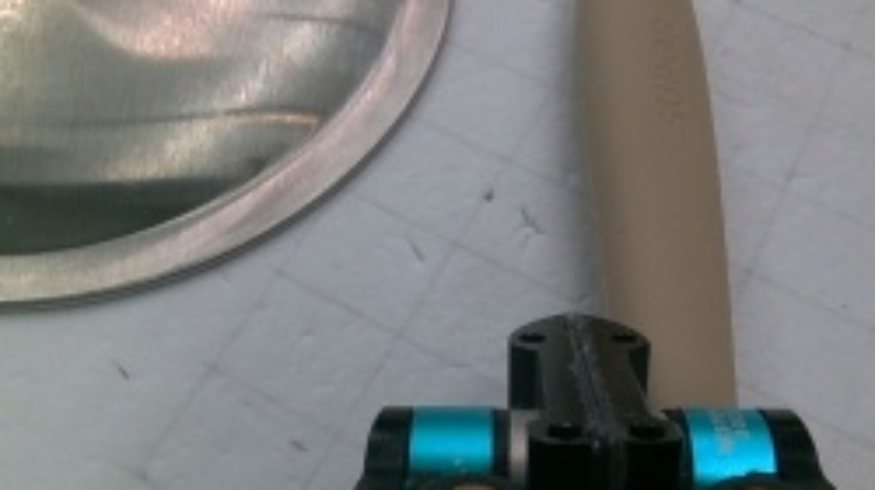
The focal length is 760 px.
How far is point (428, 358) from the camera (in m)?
0.124
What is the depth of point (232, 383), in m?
0.122
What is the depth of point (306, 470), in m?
0.116
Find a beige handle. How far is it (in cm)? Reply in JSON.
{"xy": [642, 78], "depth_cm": 12.4}
